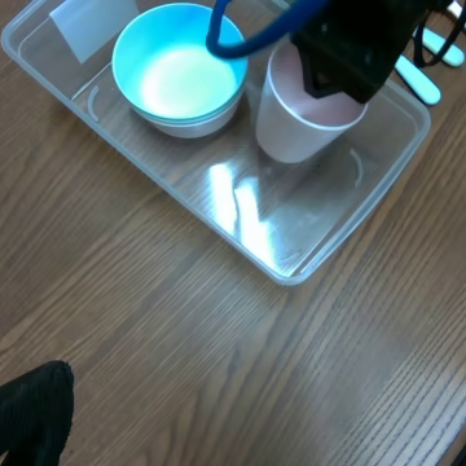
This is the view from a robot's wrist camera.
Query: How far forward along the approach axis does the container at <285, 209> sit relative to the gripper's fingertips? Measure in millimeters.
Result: 309 millimeters
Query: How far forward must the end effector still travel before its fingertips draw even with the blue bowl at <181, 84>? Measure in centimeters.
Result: 37.0 centimeters
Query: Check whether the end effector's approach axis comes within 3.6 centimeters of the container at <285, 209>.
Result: nope
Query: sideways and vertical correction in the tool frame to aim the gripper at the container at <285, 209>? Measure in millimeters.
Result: right 6 millimeters, then down 87 millimeters
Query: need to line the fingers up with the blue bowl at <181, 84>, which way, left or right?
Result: left
